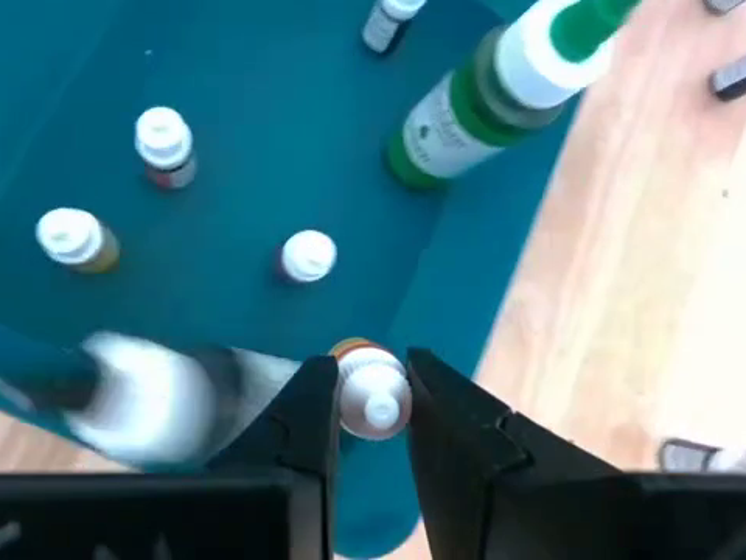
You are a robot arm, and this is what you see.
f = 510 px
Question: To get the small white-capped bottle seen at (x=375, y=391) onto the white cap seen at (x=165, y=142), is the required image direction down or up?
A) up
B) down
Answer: A) up

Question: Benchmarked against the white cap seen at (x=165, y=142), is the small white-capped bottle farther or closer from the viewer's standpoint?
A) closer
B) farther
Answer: A) closer

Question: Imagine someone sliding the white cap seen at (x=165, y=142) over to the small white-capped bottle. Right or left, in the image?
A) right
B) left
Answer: A) right

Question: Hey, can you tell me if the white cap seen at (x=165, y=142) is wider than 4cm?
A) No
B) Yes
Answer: A) No

